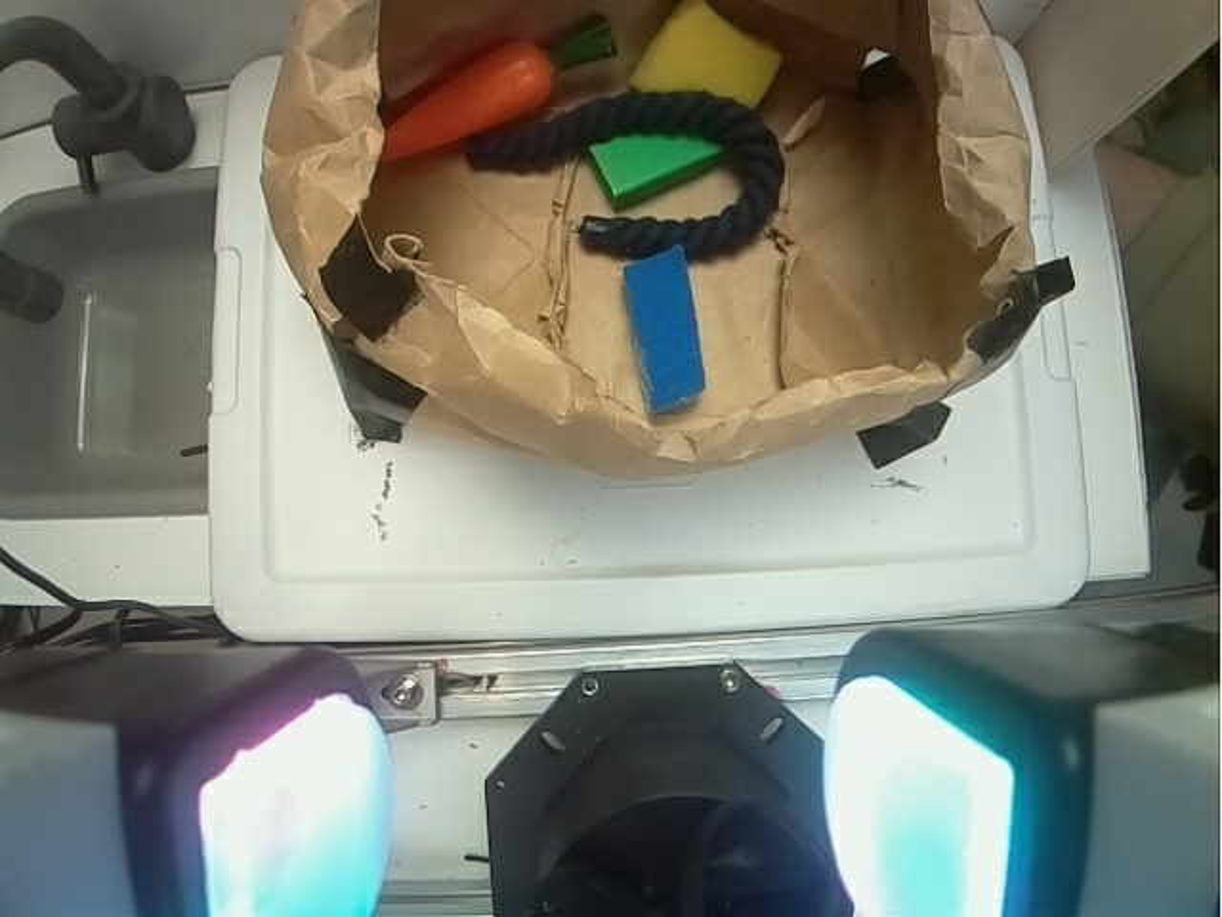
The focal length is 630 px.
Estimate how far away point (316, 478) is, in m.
0.295
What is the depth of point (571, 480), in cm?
29.2
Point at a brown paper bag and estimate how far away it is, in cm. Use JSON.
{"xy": [459, 373], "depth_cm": 18.0}
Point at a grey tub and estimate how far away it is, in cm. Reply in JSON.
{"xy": [96, 342], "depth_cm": 33.2}
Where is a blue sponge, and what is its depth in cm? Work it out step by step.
Position in the image: (663, 325)
Endpoints: (652, 257), (681, 409)
Size in pixels = sqrt((681 - 652)^2 + (409 - 257)^2) = 155 px
True size ≈ 7.0 cm
Distance from the camera = focal length * true size / size in pixels = 630 * 7.0 / 155 = 28.5 cm
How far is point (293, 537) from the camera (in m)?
0.293
